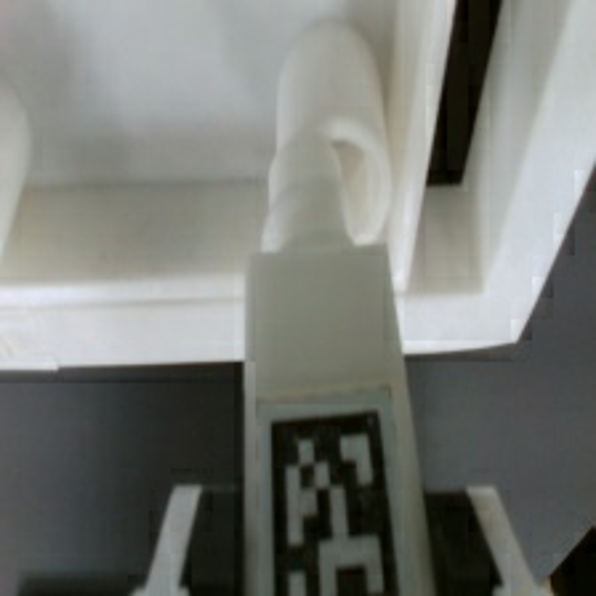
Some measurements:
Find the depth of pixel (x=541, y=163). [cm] About 11.7 cm
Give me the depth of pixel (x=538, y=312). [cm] About 19.7 cm
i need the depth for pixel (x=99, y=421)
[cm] About 23.5 cm
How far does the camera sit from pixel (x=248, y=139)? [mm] About 143 mm
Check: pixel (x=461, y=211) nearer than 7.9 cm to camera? No
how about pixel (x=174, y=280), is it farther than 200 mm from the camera No
